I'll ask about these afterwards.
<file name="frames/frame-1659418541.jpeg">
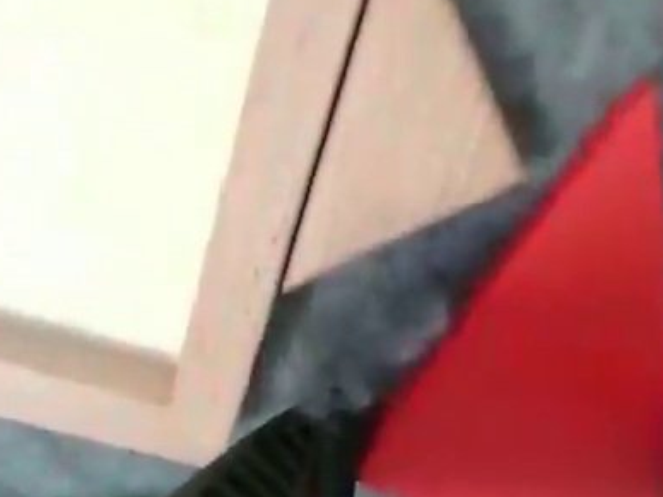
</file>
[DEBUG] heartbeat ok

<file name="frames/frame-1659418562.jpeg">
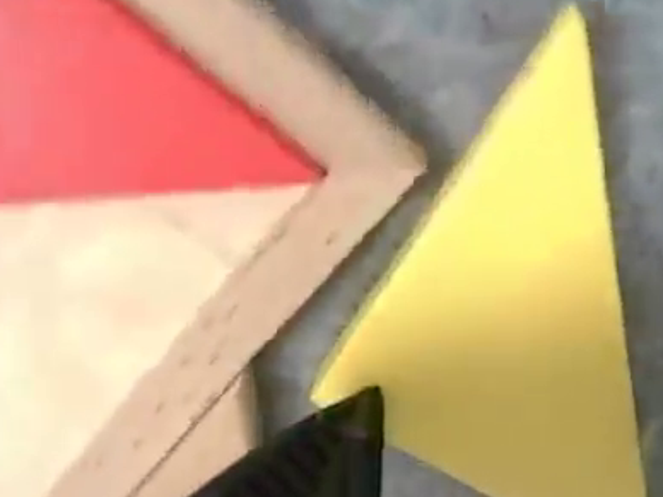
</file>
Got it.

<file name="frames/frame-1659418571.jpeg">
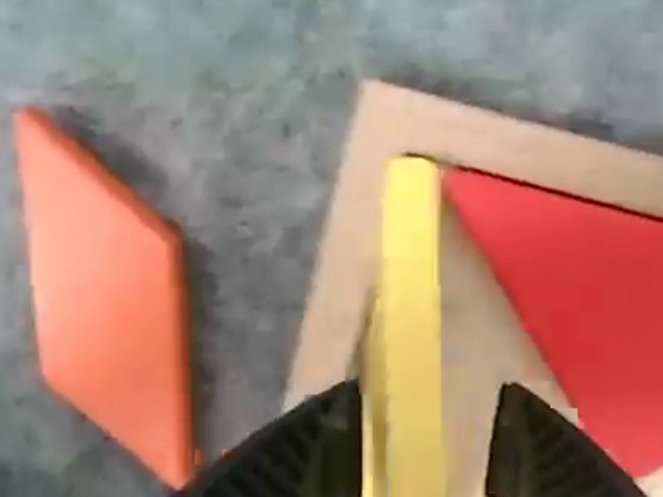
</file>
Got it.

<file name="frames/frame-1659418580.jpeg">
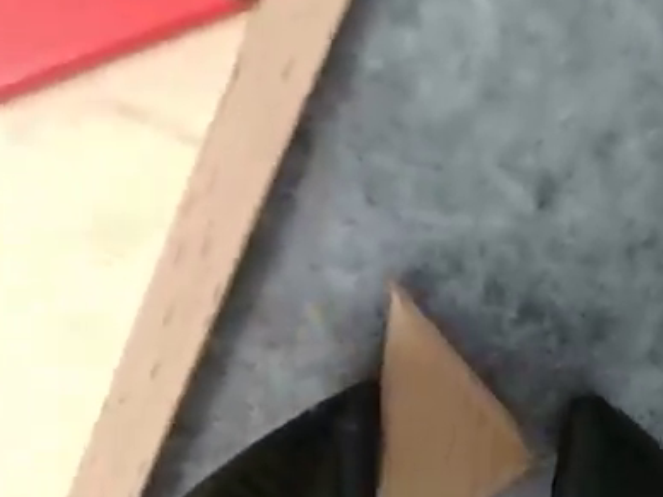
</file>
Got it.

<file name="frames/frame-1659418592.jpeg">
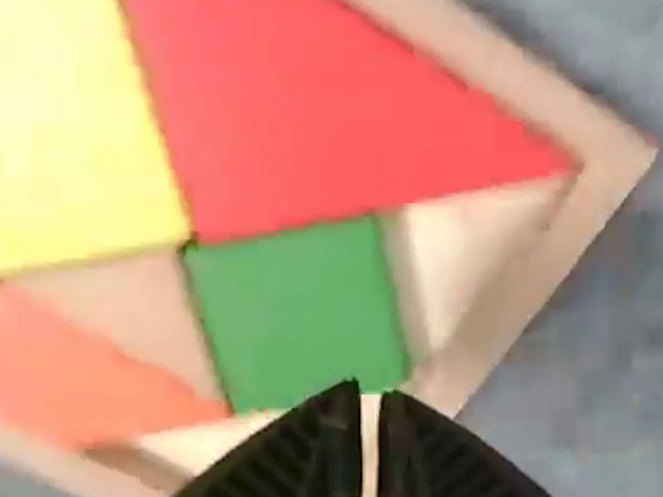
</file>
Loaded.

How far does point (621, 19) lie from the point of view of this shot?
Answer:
The z-distance from the camera to point (621, 19) is 5.2 inches.
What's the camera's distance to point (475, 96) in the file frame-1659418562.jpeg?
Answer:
Point (475, 96) in the file frame-1659418562.jpeg is at a depth of 4.1 inches.
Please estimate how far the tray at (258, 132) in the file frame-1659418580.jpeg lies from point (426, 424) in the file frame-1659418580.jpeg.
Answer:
Between the tray at (258, 132) in the file frame-1659418580.jpeg and point (426, 424) in the file frame-1659418580.jpeg, the distance is 1.8 inches.
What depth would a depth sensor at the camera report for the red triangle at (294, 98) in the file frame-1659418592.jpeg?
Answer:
Measured from the camera, the red triangle at (294, 98) in the file frame-1659418592.jpeg is 5.2 inches away.
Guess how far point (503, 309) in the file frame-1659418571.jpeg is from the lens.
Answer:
From where the picture was taken, point (503, 309) in the file frame-1659418571.jpeg is about 5.4 inches away.
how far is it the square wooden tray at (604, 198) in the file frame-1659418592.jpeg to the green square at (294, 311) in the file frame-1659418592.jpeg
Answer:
Straight-line distance, the square wooden tray at (604, 198) in the file frame-1659418592.jpeg to the green square at (294, 311) in the file frame-1659418592.jpeg: 2.4 inches.
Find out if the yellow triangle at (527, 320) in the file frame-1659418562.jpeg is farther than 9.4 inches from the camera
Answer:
No.
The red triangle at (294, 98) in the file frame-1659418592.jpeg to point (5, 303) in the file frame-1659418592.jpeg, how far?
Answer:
The real-world distance between the red triangle at (294, 98) in the file frame-1659418592.jpeg and point (5, 303) in the file frame-1659418592.jpeg is approximately 2.5 inches.
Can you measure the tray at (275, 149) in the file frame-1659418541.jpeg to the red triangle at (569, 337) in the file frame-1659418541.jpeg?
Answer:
The direct distance between the tray at (275, 149) in the file frame-1659418541.jpeg and the red triangle at (569, 337) in the file frame-1659418541.jpeg works out to 1.8 inches.
